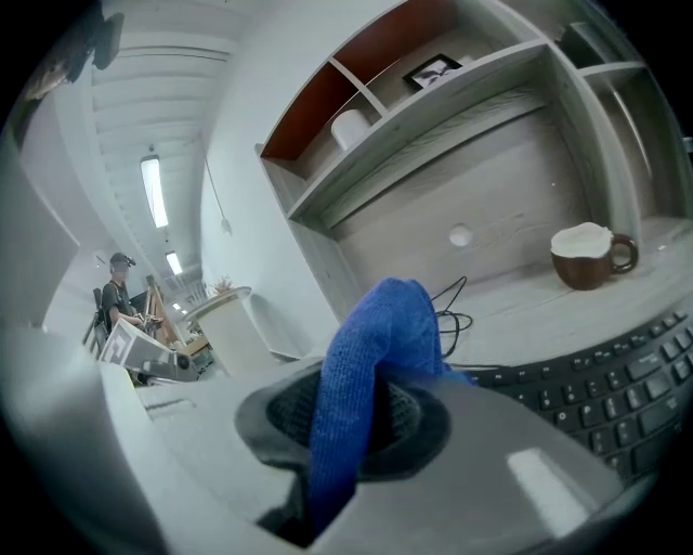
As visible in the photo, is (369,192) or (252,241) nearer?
(369,192)

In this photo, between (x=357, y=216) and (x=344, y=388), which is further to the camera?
(x=357, y=216)

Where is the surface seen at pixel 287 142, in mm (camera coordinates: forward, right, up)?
(354, -171, 374)

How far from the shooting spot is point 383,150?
0.856 ft

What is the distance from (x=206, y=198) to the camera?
1.24 meters

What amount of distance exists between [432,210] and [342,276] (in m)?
0.28

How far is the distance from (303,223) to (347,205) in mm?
123

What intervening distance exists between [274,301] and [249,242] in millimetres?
415

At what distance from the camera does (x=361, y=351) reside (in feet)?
0.25

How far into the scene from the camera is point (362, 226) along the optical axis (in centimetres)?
42.1

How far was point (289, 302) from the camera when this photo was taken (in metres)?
0.89

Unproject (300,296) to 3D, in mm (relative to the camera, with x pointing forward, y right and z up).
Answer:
(799, -249, -87)

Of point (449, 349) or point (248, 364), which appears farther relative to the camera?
point (248, 364)

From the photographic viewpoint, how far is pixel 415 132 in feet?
0.76

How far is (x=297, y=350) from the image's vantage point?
111.4 centimetres

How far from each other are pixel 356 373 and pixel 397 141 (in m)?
0.36

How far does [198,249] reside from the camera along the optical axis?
2366 millimetres

